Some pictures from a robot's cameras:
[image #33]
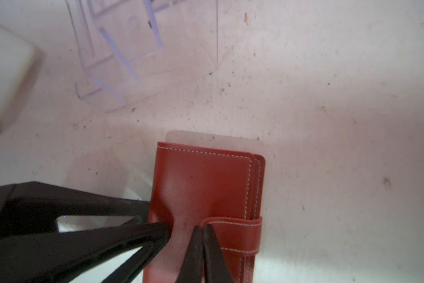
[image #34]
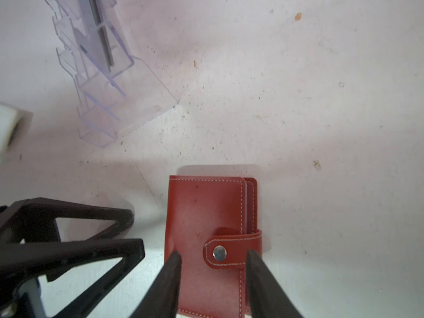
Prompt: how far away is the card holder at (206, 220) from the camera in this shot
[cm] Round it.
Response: About 14 centimeters.

